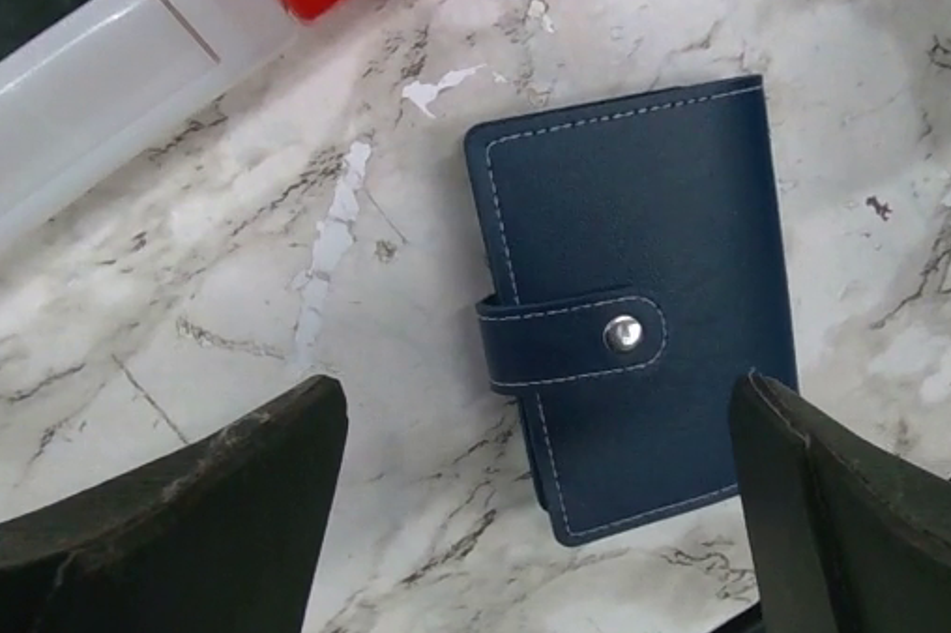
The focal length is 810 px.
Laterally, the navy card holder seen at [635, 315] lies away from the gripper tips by 21 millimeters right.
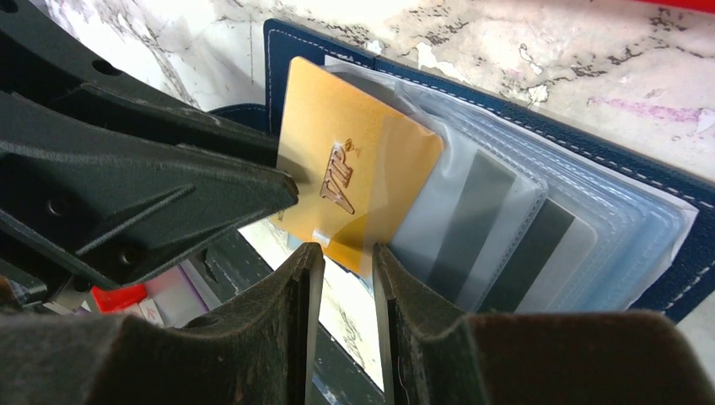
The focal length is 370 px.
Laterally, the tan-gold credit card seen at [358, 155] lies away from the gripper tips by 5 millimeters right.
